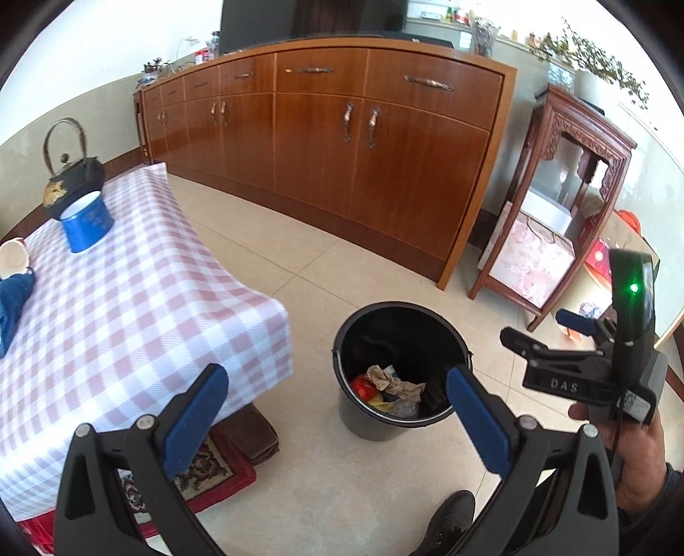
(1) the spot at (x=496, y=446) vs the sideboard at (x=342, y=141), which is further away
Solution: the sideboard at (x=342, y=141)
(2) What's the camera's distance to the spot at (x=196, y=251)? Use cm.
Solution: approximately 24.9 cm
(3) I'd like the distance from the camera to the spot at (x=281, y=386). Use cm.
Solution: approximately 59.7 cm
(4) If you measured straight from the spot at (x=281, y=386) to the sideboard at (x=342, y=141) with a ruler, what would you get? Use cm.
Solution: approximately 76.0 cm
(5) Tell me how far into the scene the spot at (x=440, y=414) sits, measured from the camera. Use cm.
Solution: approximately 33.1 cm
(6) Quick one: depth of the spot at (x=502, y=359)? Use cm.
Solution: approximately 68.8 cm
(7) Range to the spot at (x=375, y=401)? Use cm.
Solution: approximately 53.4 cm
